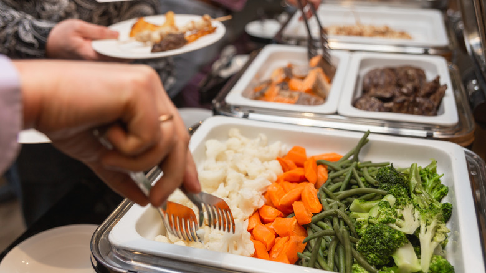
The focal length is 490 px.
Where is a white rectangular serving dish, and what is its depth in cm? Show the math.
Pixel: (376, 15)
Edge pixels: (289, 21), (445, 27)
Apparent size = sqrt((445 - 289)^2 + (27 - 21)^2) = 156 px
Real size ≈ 50.0 cm
Depth = focal length * real size / apparent size = 490 * 50.0 / 156 = 157.1 cm
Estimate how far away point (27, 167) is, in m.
1.097
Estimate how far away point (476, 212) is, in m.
0.764
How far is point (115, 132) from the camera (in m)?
0.558
